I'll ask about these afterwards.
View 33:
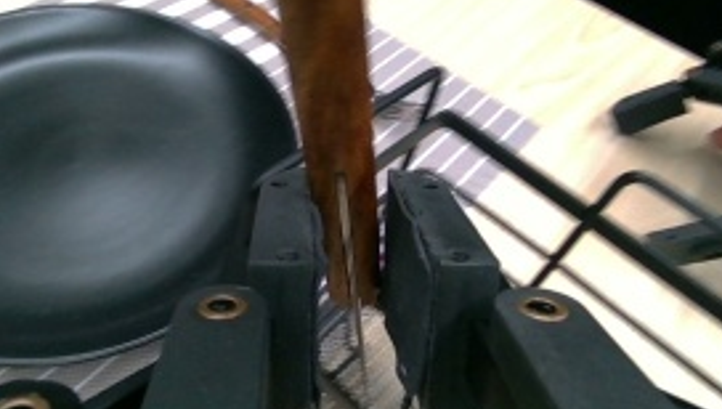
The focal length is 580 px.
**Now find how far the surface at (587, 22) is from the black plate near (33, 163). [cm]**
around 39.8cm

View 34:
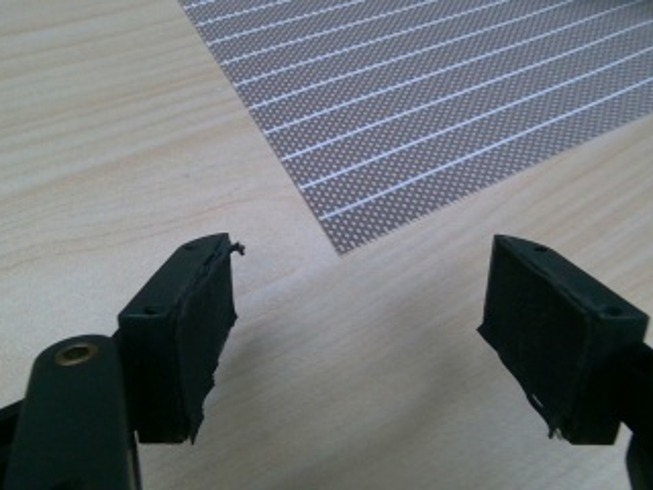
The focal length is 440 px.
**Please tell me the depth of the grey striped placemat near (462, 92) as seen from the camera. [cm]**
around 16.1cm

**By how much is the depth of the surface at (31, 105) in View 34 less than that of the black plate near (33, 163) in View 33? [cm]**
11.1cm

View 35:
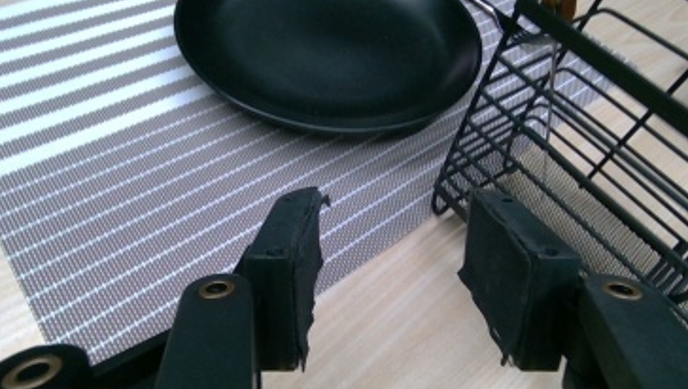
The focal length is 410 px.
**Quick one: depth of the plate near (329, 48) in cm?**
around 30.0cm

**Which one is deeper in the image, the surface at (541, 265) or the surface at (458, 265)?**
the surface at (458, 265)

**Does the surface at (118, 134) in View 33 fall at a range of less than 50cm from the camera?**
yep

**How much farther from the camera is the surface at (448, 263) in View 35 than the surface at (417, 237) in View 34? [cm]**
9.0cm

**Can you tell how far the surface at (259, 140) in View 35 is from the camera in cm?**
around 25.4cm

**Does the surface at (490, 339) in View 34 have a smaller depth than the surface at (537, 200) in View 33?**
yep

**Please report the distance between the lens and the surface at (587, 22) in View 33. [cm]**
around 45.2cm

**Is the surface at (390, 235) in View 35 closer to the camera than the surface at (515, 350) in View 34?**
nope

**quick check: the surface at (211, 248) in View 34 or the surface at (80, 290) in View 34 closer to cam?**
the surface at (211, 248) in View 34

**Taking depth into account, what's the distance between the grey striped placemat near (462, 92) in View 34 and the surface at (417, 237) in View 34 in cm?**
around 6.5cm

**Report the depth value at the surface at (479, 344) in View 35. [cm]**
around 19.9cm

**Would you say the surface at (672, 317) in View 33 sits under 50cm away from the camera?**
yep

